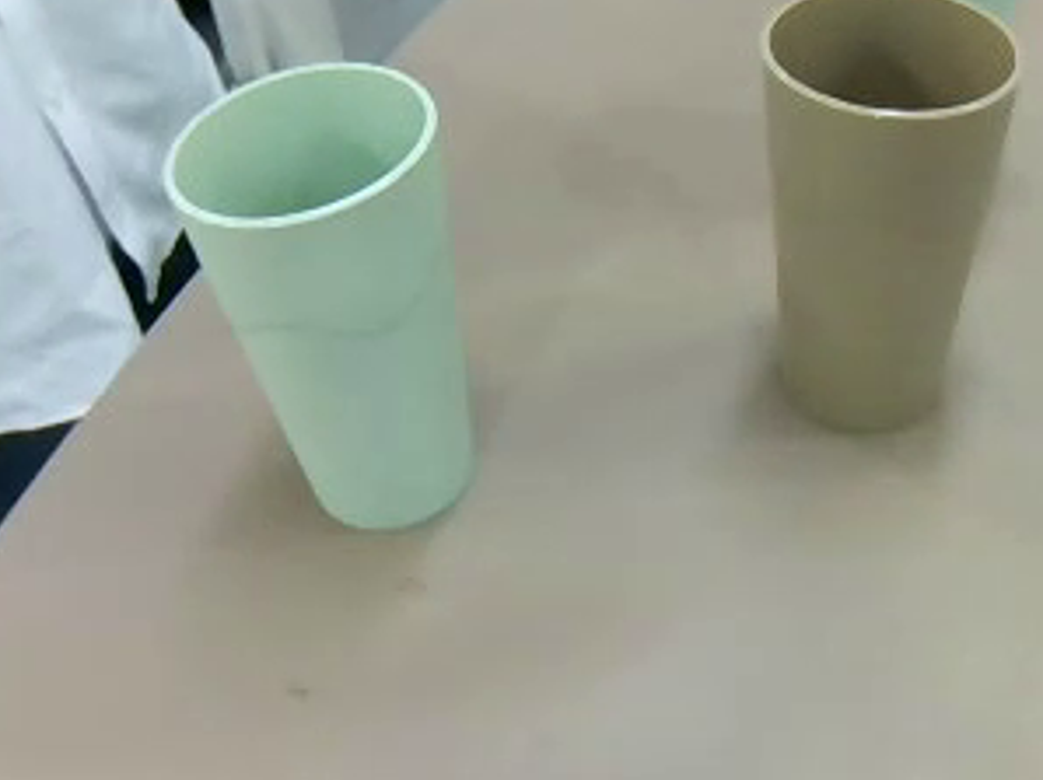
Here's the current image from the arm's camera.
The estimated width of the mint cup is eight centimetres.
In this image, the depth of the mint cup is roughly thirty-eight centimetres.
